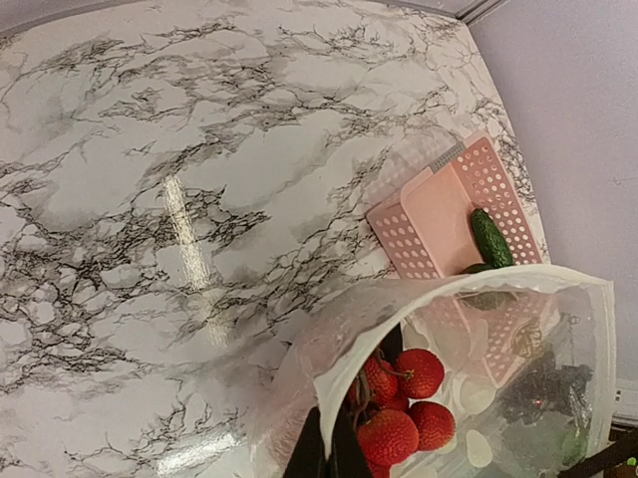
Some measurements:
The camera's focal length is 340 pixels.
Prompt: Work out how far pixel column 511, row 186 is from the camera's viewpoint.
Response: approximately 42.6 cm

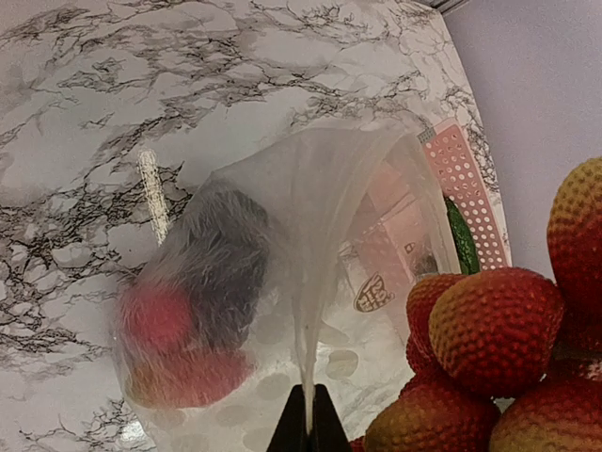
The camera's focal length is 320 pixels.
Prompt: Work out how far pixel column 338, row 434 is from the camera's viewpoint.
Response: approximately 6.5 cm

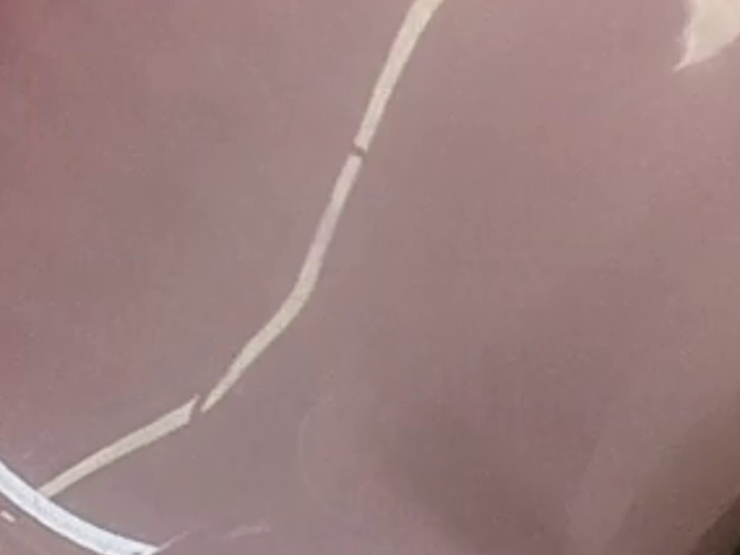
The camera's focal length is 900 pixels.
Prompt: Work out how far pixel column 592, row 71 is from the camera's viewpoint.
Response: approximately 13.3 cm

